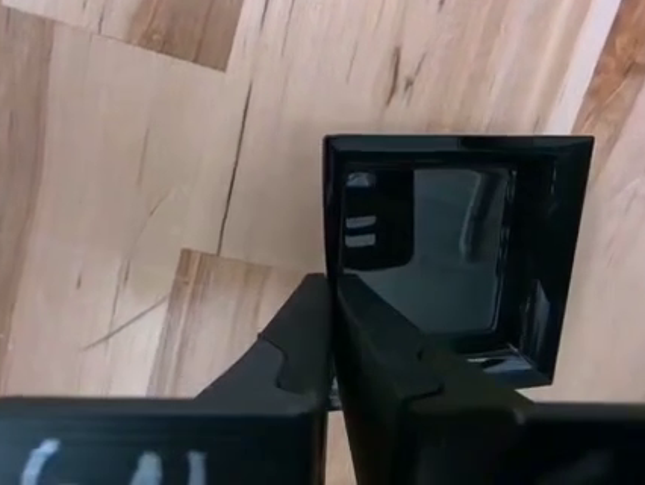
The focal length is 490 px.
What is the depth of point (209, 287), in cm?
11.4
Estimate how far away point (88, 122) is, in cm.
10.0
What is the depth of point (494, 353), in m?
0.119
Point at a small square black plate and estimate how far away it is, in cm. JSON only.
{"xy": [451, 209], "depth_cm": 11.3}
